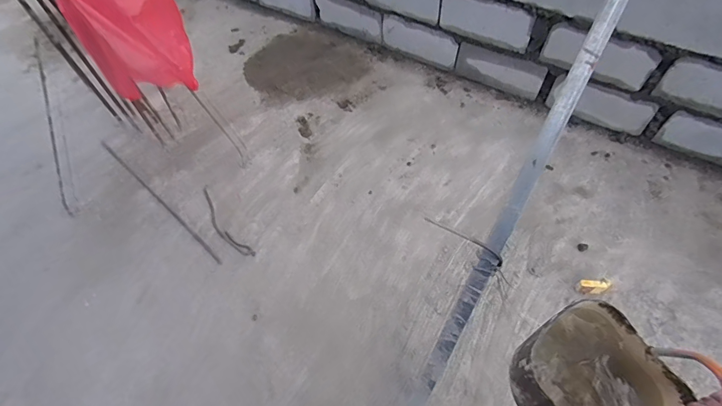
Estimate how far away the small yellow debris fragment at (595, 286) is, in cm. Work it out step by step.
Edge pixels: (578, 286), (611, 286)
Actual size ≈ 11.2 cm
Size in the image = 611 − 578 = 33 px
Focal length ≈ 390 px
Depth = focal length × actual size / size in the image = 390 × 11.2 / 33 = 132.4 cm
